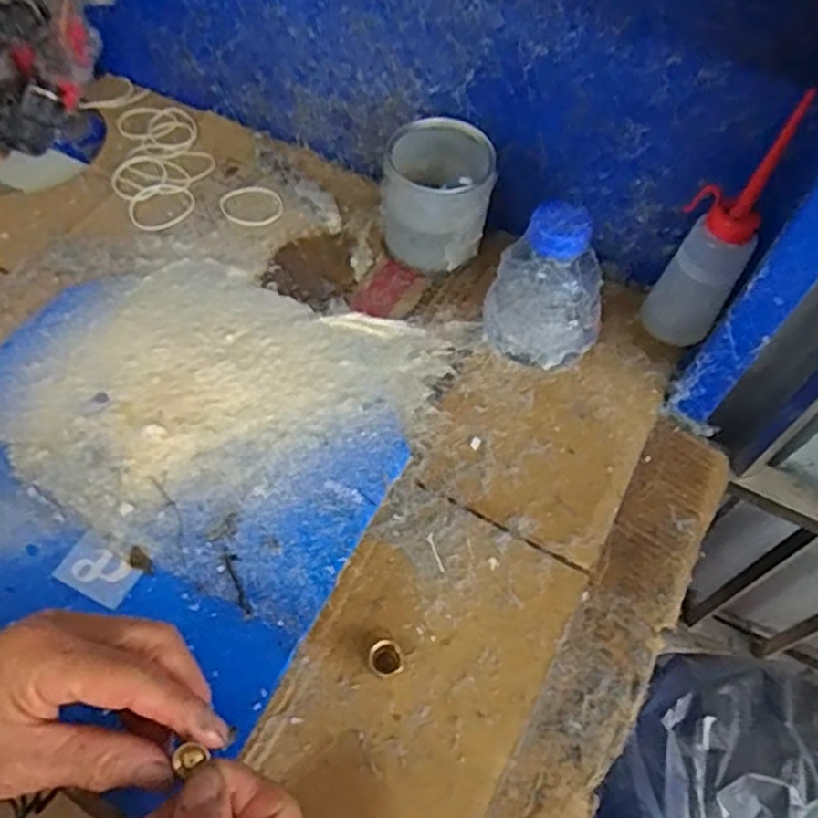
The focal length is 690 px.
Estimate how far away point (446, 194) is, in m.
0.510
